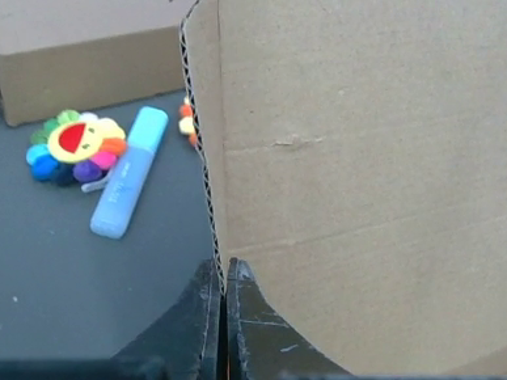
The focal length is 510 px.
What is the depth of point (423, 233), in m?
0.210
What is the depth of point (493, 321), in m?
0.265
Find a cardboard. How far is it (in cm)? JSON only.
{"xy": [67, 13], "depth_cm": 38.6}
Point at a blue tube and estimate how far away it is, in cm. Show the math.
Location: (119, 197)
Endpoints: (116, 166), (145, 179)
Apparent size = √((145 - 116)² + (179 - 166)²) = 32 px
True size ≈ 2.2 cm
Depth = focal length × true size / apparent size = 510 × 2.2 / 32 = 35.1 cm
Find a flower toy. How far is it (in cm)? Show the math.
Location: (76, 147)
Endpoints: (32, 143), (120, 154)
Apparent size = √((120 - 32)² + (154 - 143)²) = 89 px
True size ≈ 6.6 cm
Depth = focal length × true size / apparent size = 510 × 6.6 / 89 = 37.8 cm
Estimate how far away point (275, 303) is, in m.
0.186
